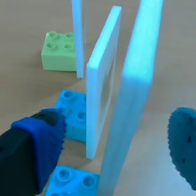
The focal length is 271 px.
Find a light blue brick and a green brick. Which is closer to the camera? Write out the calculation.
Light blue brick: at (70, 190), depth ≈ 16.3 cm
Green brick: at (58, 52), depth ≈ 24.2 cm
Compare the depths: 16.3 < 24.2
Closer to the camera: light blue brick
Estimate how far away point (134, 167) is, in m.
0.200
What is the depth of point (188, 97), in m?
0.247
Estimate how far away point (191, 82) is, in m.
0.259
